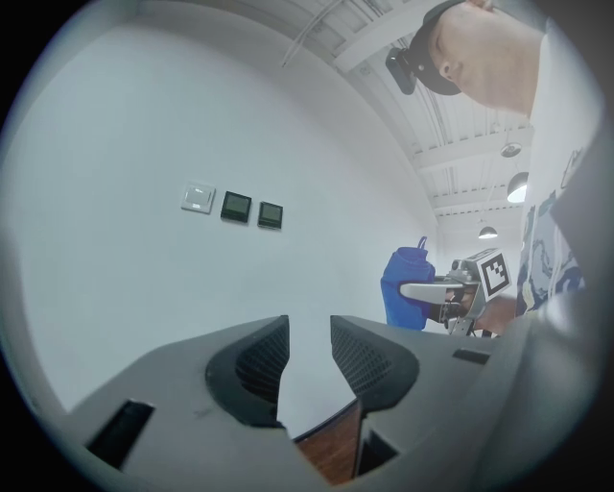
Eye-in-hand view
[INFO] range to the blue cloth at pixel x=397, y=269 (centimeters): 20.6
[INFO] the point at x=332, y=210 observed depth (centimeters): 68.3
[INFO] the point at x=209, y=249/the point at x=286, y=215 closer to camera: point at x=209, y=249
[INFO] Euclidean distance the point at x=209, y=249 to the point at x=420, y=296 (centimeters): 50.8
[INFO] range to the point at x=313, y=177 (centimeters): 62.8
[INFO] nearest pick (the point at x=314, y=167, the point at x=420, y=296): point at x=420, y=296
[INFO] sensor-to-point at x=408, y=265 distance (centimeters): 19.6
